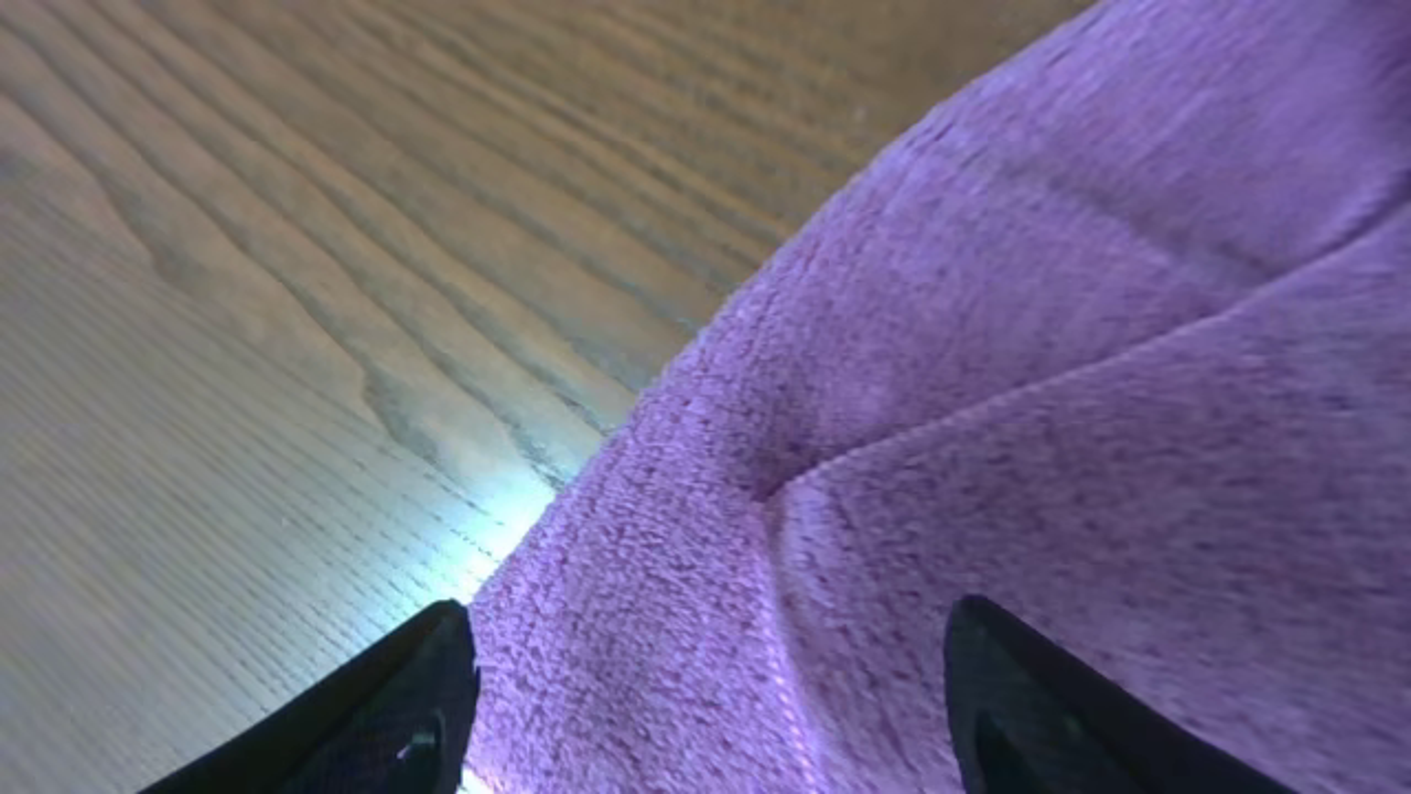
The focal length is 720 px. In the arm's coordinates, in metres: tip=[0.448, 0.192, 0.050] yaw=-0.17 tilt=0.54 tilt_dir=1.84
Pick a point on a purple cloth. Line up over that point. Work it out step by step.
Purple cloth: pixel (1041, 398)
Going straight down, the gripper lands at: (756, 587)
Offset right in the image ≈ 0.052 m
Offset up in the image ≈ 0.036 m
Image right, in the arm's axes = (cos(yaw), sin(yaw)) = (cos(-0.17), sin(-0.17)) = (0.986, -0.169)
Image up, in the arm's axes = (-sin(yaw), cos(yaw)) = (0.169, 0.986)
Move = offset right * image right + offset up * image up = 0.052 * (0.986, -0.169) + 0.036 * (0.169, 0.986) = (0.057, 0.027) m
Target = tip + move = (0.448, 0.192) + (0.057, 0.027) = (0.505, 0.219) m
Distance to move = sqrt(0.057^2 + 0.027^2) = 0.063 m
Lined up before moving (within 0.02 m)? 0.063 >= 0.02, so no
